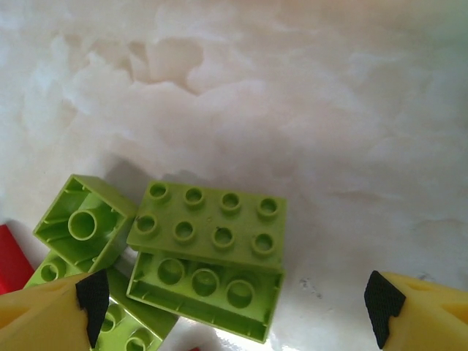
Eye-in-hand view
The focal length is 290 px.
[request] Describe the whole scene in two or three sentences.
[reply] Several green toy bricks are grouped towards the lower left, some showing their studs and others showing their hollow undersides. Part of a red object is visible at the left edge, and the rest of the pale marbled surface is mostly clear. Two yellow and black gripper fingers reach in from the bottom corners.
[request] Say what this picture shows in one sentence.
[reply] A cluster of green toy building bricks lies on a pale marbled surface, with yellow and black gripper tips at the lower edges.
[request] how far ahead of the gripper tips is the eight-stud brick near x=208, y=224 along its axis
In cm, please. Number only.
[reply] 3.2
[request] What left-right and up-down translation of the end effector aligns it with the eight-stud brick near x=208, y=224, leaving depth alone? In cm, please. Number only. Positive means left and down.
[reply] 1.1, -0.2
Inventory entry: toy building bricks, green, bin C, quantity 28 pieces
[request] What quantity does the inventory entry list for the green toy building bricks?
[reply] 28 pieces
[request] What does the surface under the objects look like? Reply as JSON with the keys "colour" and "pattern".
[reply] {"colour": "off-white", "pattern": "marbled"}
